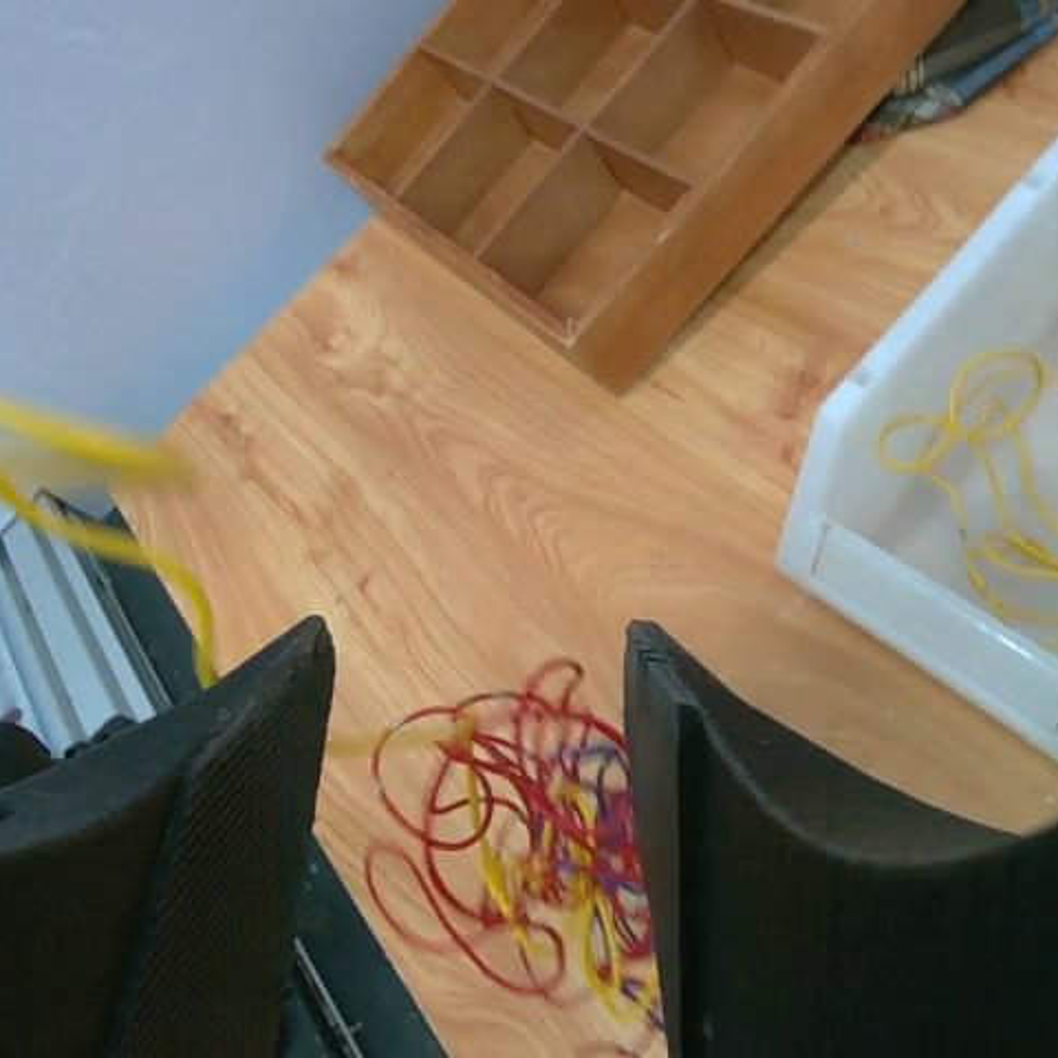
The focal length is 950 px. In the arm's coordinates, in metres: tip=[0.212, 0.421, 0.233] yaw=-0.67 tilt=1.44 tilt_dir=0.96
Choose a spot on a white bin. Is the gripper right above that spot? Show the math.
White bin: at (915, 576)
Going straight down, the gripper lands at: (782, 898)
Offset right in the image ~ 0.065 m
Offset up in the image ~ 0.084 m
Image right, in the arm's axes = (cos(yaw), sin(yaw)) = (cos(-0.67), sin(-0.67)) = (0.784, -0.621)
Image up, in the arm's axes = (-sin(yaw), cos(yaw)) = (0.621, 0.784)
Move = offset right * image right + offset up * image up = 0.065 * (0.784, -0.621) + 0.084 * (0.621, 0.784) = (0.103, 0.025) m
Target = tip + move = (0.212, 0.421) + (0.103, 0.025) = (0.315, 0.446) m
Distance to move = sqrt(0.103**2 + 0.025**2) = 0.106 m
Lined up (within 0.02 m)? 0.106 >= 0.02, so no
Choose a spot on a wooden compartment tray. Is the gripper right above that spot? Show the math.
Wooden compartment tray: at (629, 155)
Going straight down, the gripper lands at: (782, 898)
Offset right in the image ~ -0.010 m
Offset up in the image ~ 0.315 m
Image right, in the arm's axes = (cos(yaw), sin(yaw)) = (cos(-0.67), sin(-0.67)) = (0.784, -0.621)
Image up, in the arm's axes = (-sin(yaw), cos(yaw)) = (0.621, 0.784)
Move = offset right * image right + offset up * image up = -0.010 * (0.784, -0.621) + 0.315 * (0.621, 0.784) = (0.188, 0.253) m
Target = tip + move = (0.212, 0.421) + (0.188, 0.253) = (0.400, 0.674) m
Distance to move = sqrt(0.188**2 + 0.253**2) = 0.315 m
Lined up (within 0.02 m)? 0.315 >= 0.02, so no
